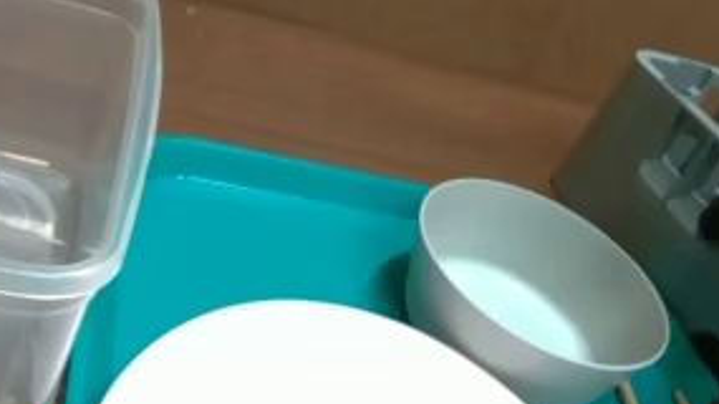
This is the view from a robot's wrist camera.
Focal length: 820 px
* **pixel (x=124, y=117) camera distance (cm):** 26.2
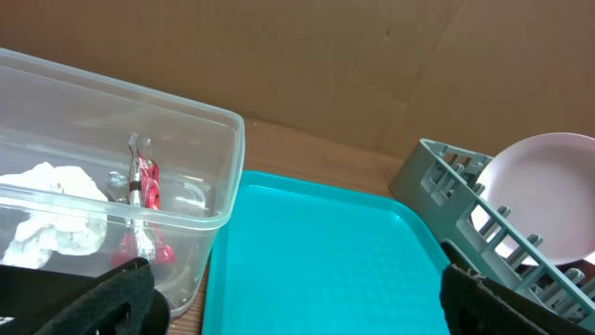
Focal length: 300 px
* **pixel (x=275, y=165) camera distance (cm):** 48.3
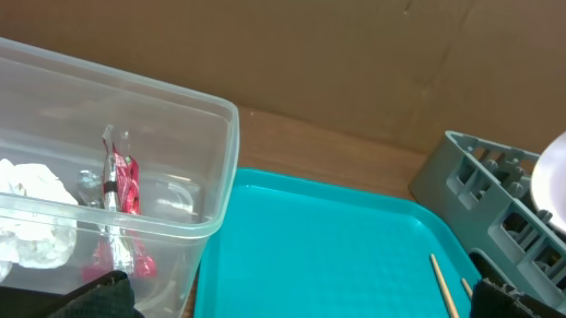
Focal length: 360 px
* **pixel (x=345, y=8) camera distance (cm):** 53.5
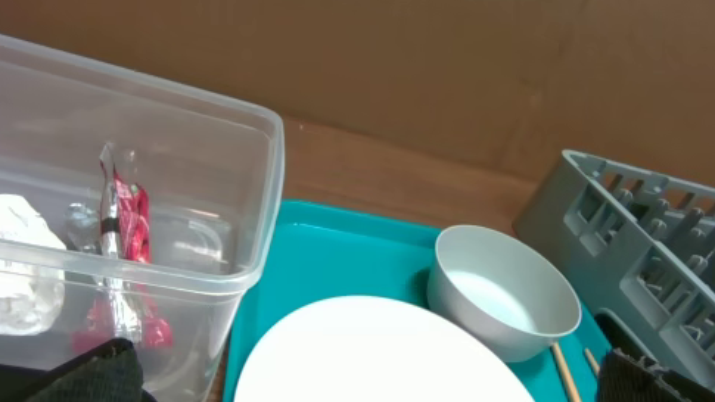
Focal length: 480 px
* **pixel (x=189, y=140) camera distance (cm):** 33.5
